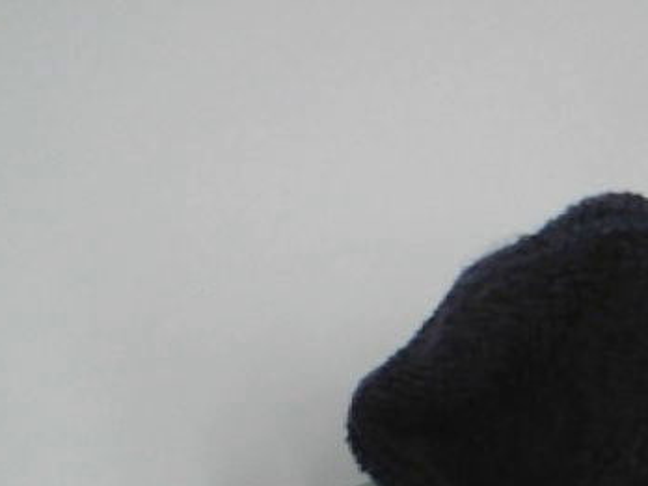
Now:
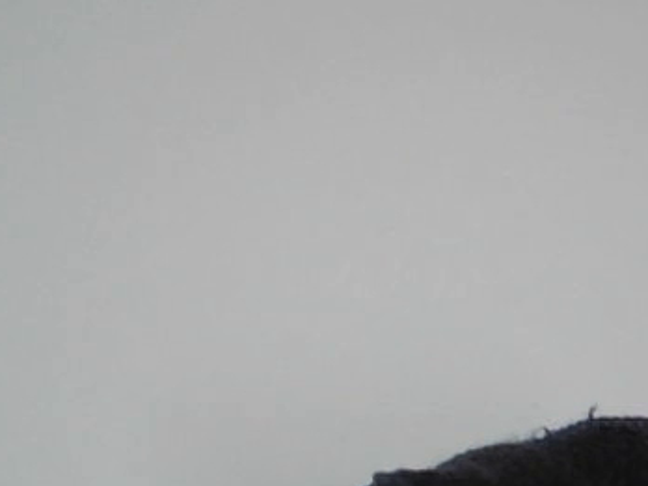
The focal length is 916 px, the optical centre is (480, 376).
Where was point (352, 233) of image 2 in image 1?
[295, 59]
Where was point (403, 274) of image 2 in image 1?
[355, 100]
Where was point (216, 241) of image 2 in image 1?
[144, 76]
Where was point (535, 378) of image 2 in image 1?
[509, 200]
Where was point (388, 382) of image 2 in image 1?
[350, 215]
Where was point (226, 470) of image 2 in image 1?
[182, 318]
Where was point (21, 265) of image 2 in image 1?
out of view
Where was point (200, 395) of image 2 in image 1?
[144, 243]
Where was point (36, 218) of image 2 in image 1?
out of view
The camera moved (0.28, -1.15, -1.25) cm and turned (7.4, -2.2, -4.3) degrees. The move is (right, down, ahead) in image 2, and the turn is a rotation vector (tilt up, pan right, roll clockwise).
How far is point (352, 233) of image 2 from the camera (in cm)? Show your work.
Same point in image 1: (295, 59)
Lens distortion: small
Corrected for the turn = (295, 59) rotated by (-7.4, 2.2, 4.3) degrees = (356, 177)
Disparity in y = 177 - 233 = -56 px
Pixels from centre = 177 - 376 = -199 px
Depth = (focal length × move down - pixels from centre × move ahead) / disparity = (916 × (-1.15) - (-199) × (-1.25)) / (-56) = (-1053.4 - 248.75) / (-56) = -1302.15 / (-56) = 23.3 cm
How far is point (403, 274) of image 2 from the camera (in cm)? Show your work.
Same point in image 1: (355, 100)
Lens distortion: small
Corrected for the turn = (355, 100) rotated by (-7.4, 2.2, 4.3) degrees = (410, 219)
Disparity in y = 219 - 274 = -55 px
Pixels from centre = 219 - 376 = -157 px
Depth = (focal length × move down - pixels from centre × move ahead) / disparity = (916 × (-1.15) - (-157) × (-1.25)) / (-55) = (-1053.4 - 196.25) / (-55) = -1249.65 / (-55) = 22.7 cm
